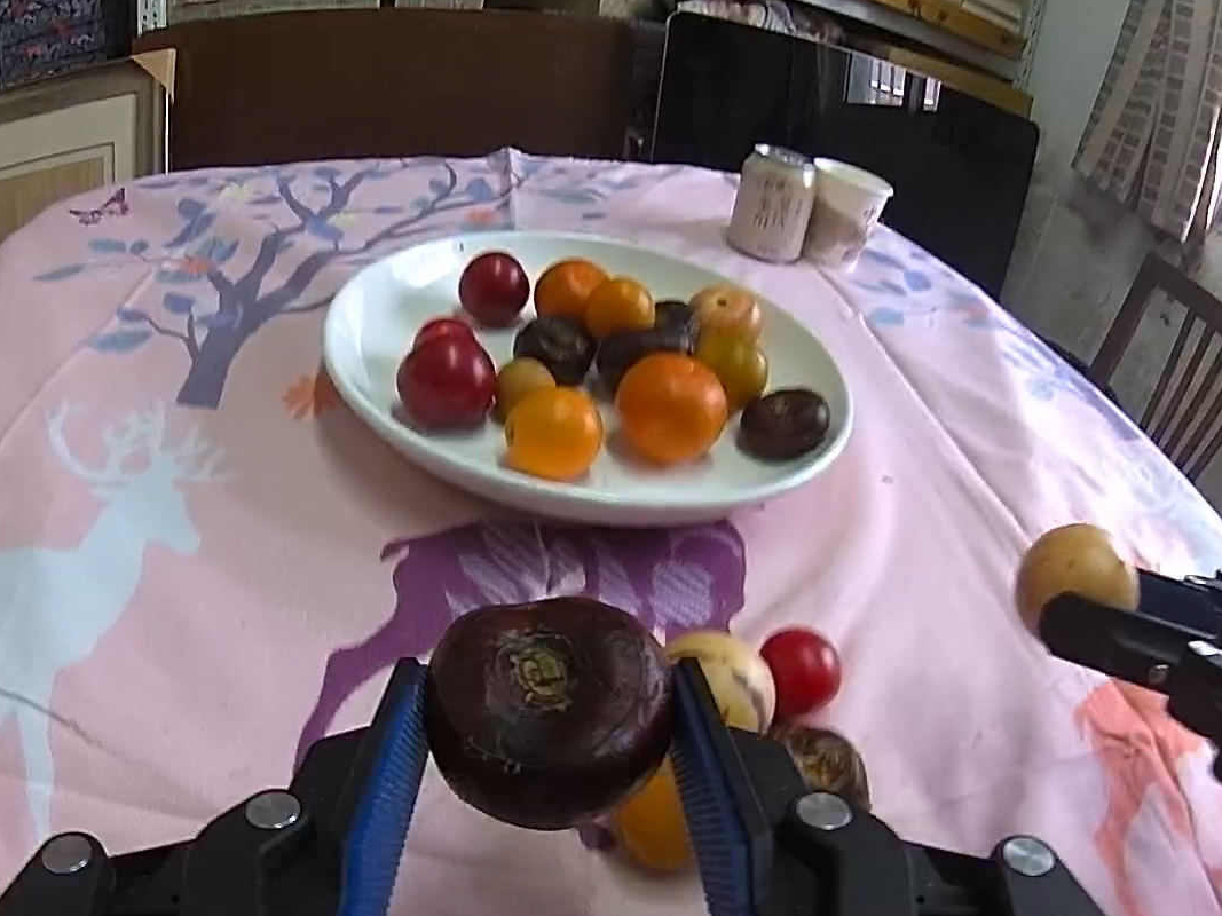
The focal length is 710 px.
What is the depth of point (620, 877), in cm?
17.3
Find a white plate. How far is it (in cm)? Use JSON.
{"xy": [372, 322], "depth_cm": 33.2}
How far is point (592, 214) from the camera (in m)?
0.556
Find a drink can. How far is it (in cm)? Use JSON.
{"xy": [772, 198], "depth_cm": 50.8}
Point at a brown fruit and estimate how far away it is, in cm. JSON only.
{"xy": [825, 763], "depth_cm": 18.2}
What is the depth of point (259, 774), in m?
0.181
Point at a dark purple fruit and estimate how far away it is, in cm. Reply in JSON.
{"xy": [549, 725], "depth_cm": 10.4}
